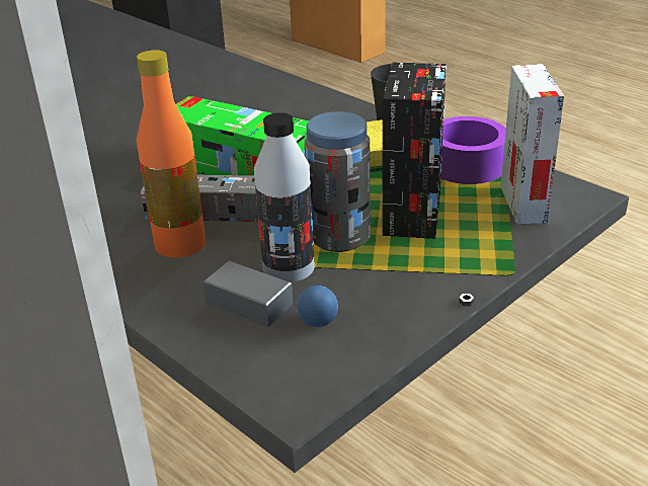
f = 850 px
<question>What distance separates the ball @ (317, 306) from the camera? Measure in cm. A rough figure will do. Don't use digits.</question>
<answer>eighty-three centimetres</answer>
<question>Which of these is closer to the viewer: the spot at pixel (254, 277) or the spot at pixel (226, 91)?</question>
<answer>the spot at pixel (254, 277)</answer>
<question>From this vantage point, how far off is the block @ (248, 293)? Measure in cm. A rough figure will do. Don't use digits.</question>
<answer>eighty-six centimetres</answer>
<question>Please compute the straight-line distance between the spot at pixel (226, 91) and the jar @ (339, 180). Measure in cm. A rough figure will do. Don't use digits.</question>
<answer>fifty-two centimetres</answer>
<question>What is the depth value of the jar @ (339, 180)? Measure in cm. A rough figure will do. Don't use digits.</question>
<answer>ninety-one centimetres</answer>
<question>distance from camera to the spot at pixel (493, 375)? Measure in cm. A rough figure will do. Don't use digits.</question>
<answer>one hundred sixty-eight centimetres</answer>
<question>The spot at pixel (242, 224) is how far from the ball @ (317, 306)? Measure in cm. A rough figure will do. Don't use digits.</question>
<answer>twenty-three centimetres</answer>
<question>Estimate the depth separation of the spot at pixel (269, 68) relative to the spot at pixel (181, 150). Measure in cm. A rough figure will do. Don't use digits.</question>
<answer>fifty-four centimetres</answer>
